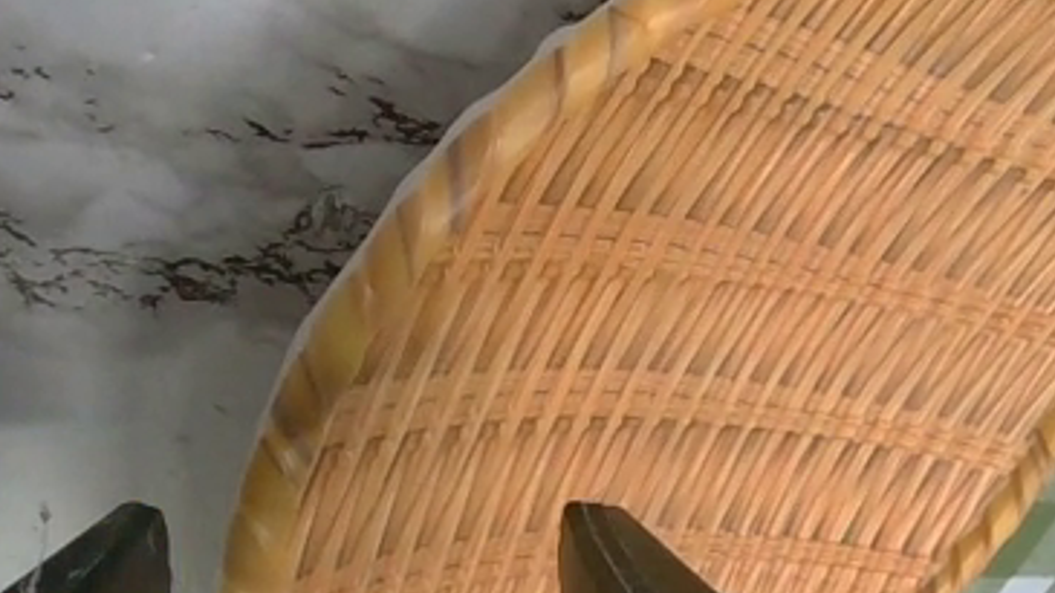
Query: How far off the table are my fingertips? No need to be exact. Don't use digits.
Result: three centimetres
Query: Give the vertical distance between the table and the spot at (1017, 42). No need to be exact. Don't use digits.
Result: two centimetres
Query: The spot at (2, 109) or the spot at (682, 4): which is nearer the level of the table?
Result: the spot at (2, 109)
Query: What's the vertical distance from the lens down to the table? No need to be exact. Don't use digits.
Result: thirteen centimetres
